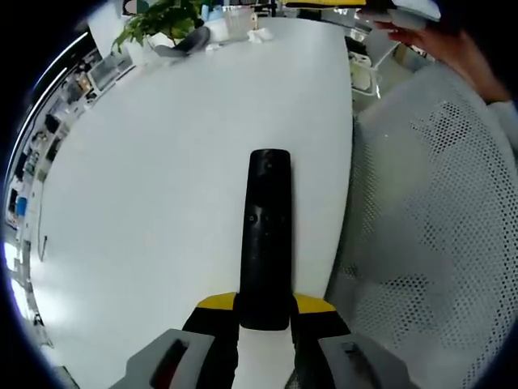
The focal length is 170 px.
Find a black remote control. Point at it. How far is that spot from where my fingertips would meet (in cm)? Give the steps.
Where the fingertips would meet: at (265, 275), depth ≈ 12.4 cm
Black remote control: at (265, 297), depth ≈ 10.3 cm
Forward = object depth − fingertip depth = 10.3 − 12.4 = -2.1 cm
Right of the fingertips ≈ 0.0 cm
Down from the fingertips ≈ 0.8 cm
Total distance = √(forward² + right² + down²) = √((-2.1)² + 0.0² + 0.8²) = 2.2 cm
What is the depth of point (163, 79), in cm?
25.9
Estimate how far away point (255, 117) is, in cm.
18.6
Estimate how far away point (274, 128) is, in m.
0.18
